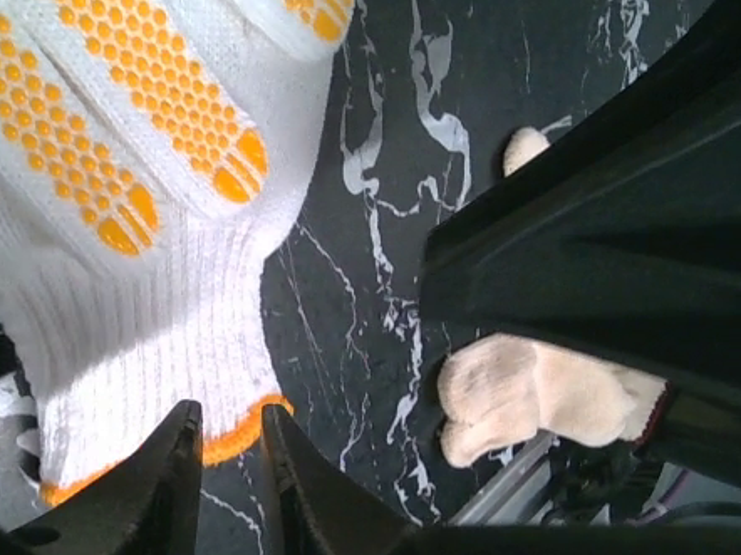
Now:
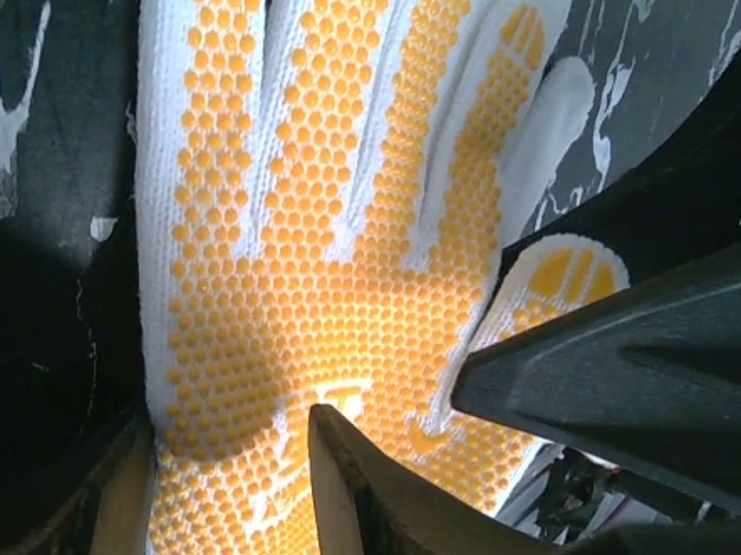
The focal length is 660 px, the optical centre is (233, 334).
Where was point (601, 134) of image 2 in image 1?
[433, 113]
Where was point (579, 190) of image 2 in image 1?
[429, 181]
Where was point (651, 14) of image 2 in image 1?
out of view
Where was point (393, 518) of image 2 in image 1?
on the gripper
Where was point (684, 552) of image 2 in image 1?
on the gripper
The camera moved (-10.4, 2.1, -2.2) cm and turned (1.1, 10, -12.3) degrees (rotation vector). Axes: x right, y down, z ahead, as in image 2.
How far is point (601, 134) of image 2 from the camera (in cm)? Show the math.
Same point in image 1: (433, 113)
Lens distortion: small
Without the rotation = (433, 113) rotated by (-1.1, -10, 12.3) degrees = (351, 169)
Shift in x = 351 − 601 = -250 px
Pixels from centre = 351 − 233 = 118 px
Depth = (focal length × move right − pixels from centre × move ahead) / shift = (660 × (-10.4) − 118 × (-2.2)) / (-250) = (-6864 − (-259.6)) / (-250) = -6604.4 / (-250) = 26.4 cm
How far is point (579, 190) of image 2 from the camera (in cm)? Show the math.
Same point in image 1: (429, 181)
Lens distortion: small
Without the rotation = (429, 181) rotated by (-1.1, -10, 12.3) degrees = (334, 231)
Shift in x = 334 − 579 = -245 px
Pixels from centre = 334 − 233 = 101 px
Depth = (focal length × move right − pixels from centre × move ahead) / shift = (660 × (-10.4) − 101 × (-2.2)) / (-245) = (-6864 − (-222.2)) / (-245) = -6641.8 / (-245) = 27.1 cm
